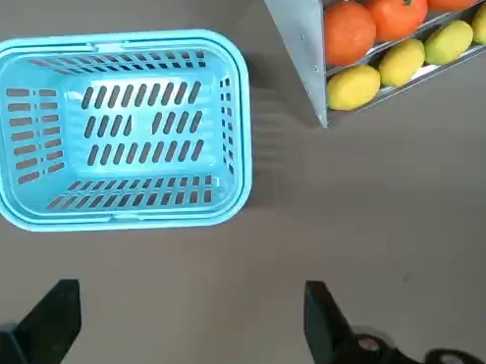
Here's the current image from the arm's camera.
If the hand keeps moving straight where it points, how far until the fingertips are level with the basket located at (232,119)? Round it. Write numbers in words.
Thirty-four centimetres.
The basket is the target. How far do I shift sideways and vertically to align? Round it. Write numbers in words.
Two centimetres to the right, six centimetres up.
